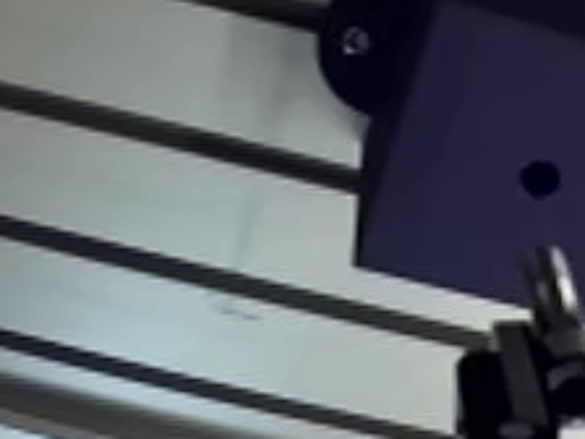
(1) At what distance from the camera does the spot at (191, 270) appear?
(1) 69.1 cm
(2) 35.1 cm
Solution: (2) 35.1 cm
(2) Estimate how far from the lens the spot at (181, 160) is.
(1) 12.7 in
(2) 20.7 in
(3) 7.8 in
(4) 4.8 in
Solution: (1) 12.7 in
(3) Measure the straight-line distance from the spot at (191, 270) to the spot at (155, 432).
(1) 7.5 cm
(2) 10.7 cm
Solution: (1) 7.5 cm
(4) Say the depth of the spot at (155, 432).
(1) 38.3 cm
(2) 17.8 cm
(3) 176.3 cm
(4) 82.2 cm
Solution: (1) 38.3 cm
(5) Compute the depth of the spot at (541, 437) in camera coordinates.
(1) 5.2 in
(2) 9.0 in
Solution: (1) 5.2 in
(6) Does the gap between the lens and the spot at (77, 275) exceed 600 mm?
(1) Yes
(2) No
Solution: (2) No
